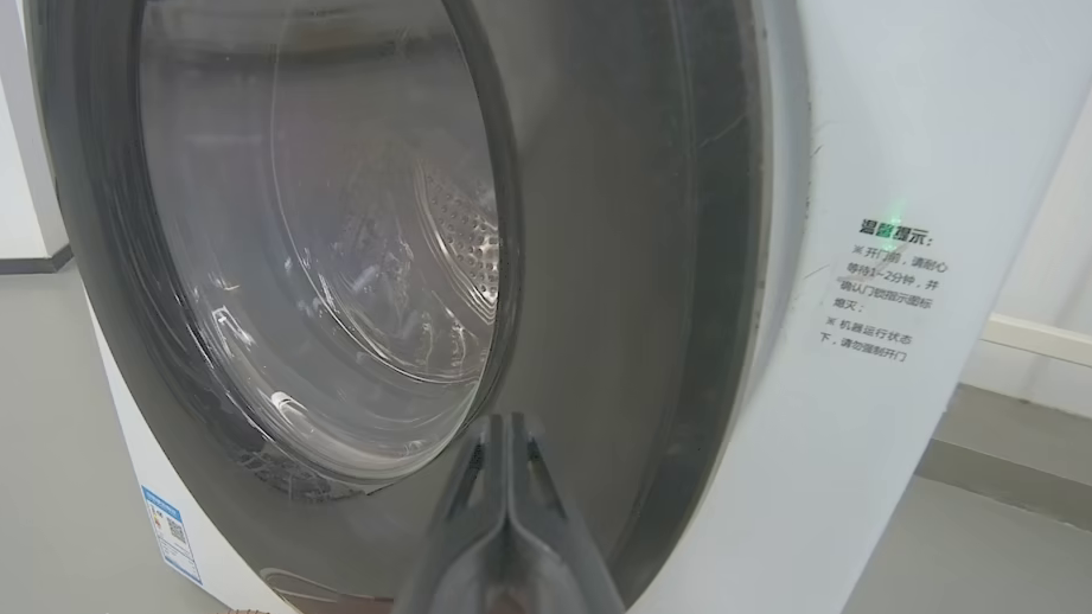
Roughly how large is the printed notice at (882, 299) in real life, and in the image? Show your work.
True span ~ 4.6 cm
Edges: (868, 358), (901, 224)
Span in pixels = sqrt((901 - 868)**2 + (358 - 224)**2) = 138 px
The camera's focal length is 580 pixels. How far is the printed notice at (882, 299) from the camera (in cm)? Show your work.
Depth = focal length * true span / span in pixels = 580 * 4.6 / 138 = 19.3 cm
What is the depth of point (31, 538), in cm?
69.7
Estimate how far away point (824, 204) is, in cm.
19.6
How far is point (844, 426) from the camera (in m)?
0.218
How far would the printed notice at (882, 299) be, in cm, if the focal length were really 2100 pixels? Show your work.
Depth = focal length * true span / span in pixels = 2100 * 4.6 / 138 = 70.0 cm
